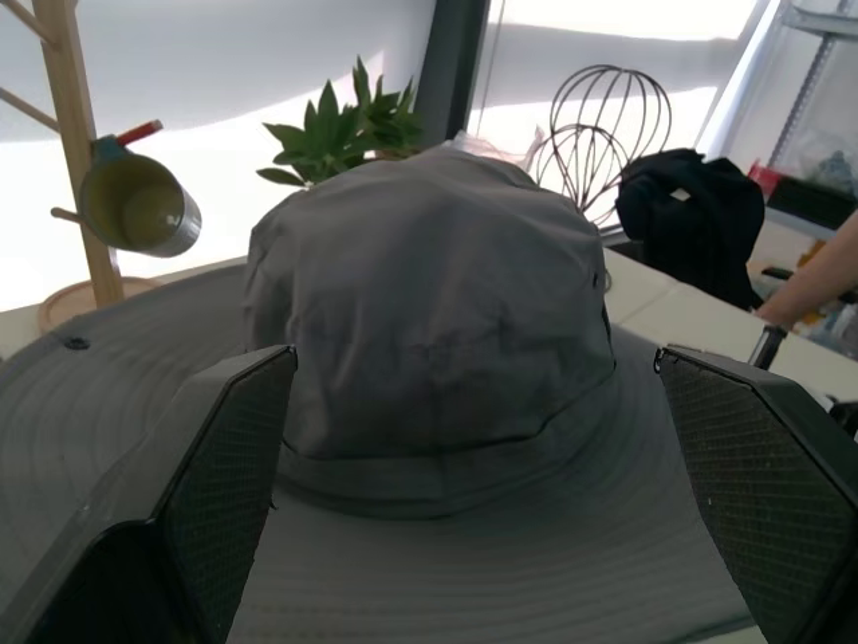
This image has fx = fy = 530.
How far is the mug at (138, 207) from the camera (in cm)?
44.9
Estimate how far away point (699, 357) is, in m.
0.092
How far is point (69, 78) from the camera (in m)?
0.392
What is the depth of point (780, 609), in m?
0.070
